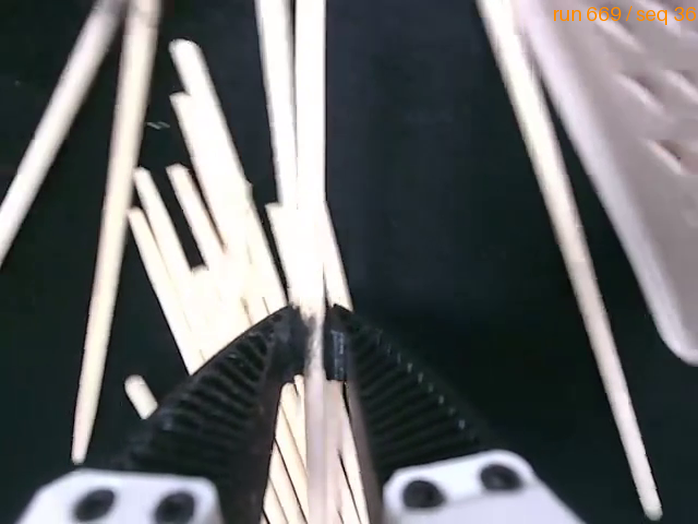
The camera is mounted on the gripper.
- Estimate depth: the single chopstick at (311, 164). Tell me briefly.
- Looks like 5.5 inches.
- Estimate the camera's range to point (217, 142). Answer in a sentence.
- The depth is 5.4 inches.
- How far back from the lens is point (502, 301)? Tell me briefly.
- 6.0 inches.
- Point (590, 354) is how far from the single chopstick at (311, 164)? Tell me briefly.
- Approximately 4.2 inches.
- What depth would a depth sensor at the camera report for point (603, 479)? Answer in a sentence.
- Its depth is about 6.9 inches.
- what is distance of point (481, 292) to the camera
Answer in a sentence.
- It's roughly 6.0 inches from the lens.
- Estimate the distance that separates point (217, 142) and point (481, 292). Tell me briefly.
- Around 3.5 inches, point to point.
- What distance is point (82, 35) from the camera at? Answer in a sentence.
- It's about 5.1 inches away.
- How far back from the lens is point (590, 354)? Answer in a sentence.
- The camera is 6.3 inches from point (590, 354).
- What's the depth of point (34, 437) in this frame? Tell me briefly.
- Roughly 6.3 inches.
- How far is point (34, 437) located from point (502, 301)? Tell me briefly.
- Roughly 6.1 inches.
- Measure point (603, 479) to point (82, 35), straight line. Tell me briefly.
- approx 8.4 inches
